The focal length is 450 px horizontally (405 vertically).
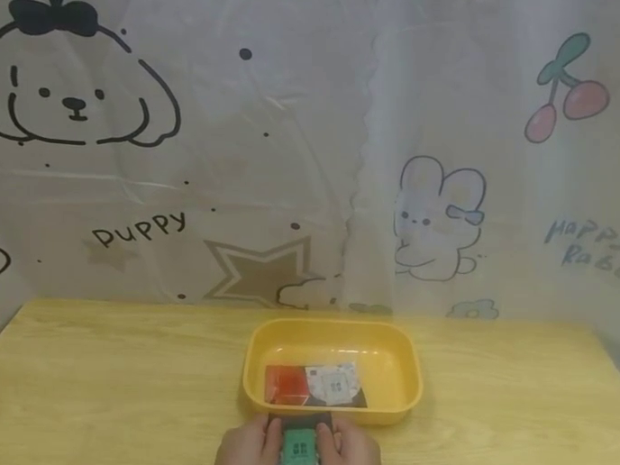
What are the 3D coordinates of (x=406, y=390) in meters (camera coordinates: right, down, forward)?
(0.147, 0.265, 0.673)

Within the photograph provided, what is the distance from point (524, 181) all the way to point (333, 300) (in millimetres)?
369

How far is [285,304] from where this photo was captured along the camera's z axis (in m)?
0.79

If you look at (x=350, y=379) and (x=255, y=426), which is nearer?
(x=255, y=426)

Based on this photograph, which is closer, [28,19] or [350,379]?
[28,19]

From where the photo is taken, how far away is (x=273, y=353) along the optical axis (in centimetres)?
67.4

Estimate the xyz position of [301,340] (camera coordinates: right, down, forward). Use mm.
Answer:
(-13, 182, 683)

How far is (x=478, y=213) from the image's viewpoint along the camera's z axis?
621 millimetres

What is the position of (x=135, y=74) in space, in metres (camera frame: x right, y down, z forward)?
(-0.192, -0.194, 0.501)

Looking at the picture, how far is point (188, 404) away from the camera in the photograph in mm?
642

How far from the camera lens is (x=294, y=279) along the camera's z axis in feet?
2.43

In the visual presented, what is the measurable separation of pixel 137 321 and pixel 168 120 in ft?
1.35

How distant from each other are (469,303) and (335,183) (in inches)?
14.57

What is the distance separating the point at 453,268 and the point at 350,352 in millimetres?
220

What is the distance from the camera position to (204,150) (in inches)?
22.62

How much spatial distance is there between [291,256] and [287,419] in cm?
26.5

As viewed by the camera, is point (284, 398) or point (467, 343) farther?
point (467, 343)

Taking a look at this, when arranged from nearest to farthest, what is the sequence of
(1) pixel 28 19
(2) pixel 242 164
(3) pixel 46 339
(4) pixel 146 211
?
(1) pixel 28 19, (2) pixel 242 164, (4) pixel 146 211, (3) pixel 46 339

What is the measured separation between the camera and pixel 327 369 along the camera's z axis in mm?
686

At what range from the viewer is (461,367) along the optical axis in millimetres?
712

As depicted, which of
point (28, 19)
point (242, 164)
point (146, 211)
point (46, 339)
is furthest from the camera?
point (46, 339)

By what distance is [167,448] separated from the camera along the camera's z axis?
0.59 meters

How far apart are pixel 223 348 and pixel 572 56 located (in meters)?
0.66
